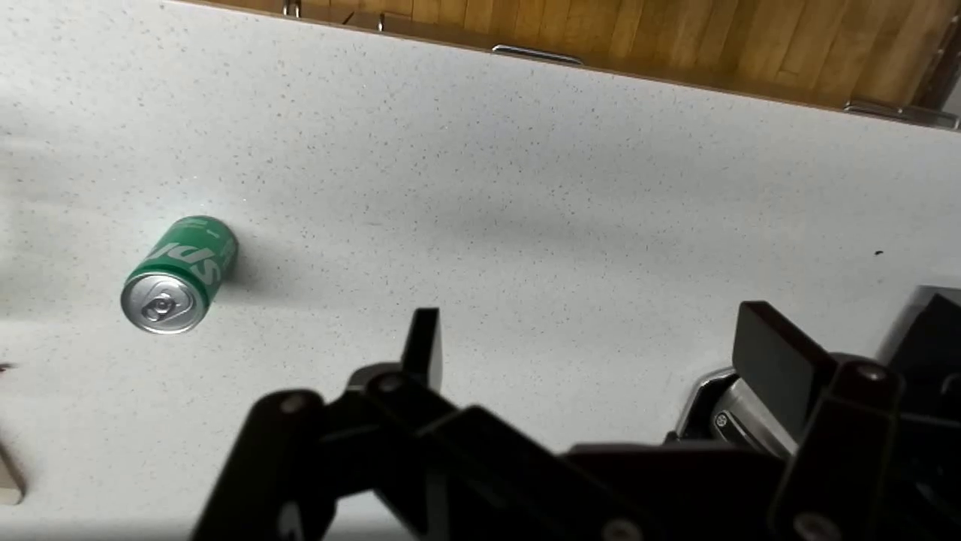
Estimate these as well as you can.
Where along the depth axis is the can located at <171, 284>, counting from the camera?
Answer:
about 38.9 cm
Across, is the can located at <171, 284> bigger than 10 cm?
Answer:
no
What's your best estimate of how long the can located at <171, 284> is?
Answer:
about 10.8 cm
